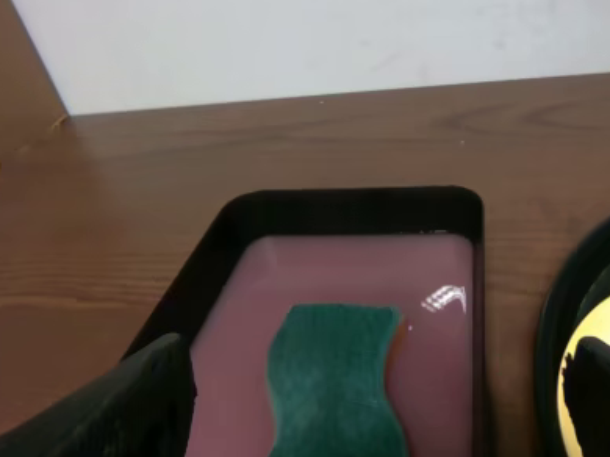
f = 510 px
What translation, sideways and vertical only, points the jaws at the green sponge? 1.9cm left; 12.7cm down
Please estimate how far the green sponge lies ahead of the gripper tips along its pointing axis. 8.7cm
